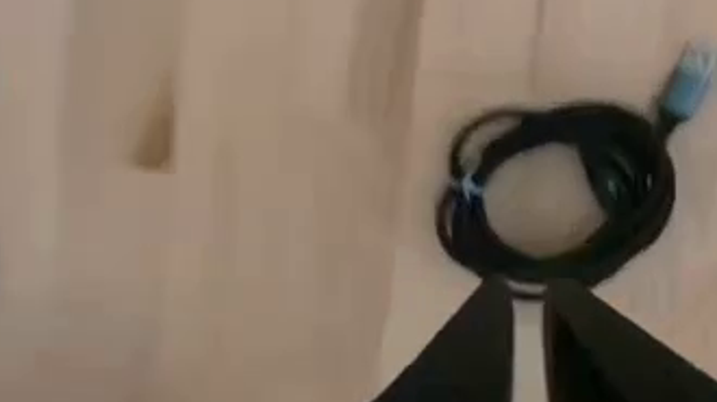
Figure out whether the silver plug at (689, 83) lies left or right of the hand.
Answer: Right.
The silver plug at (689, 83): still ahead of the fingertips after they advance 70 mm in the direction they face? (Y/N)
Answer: Y.
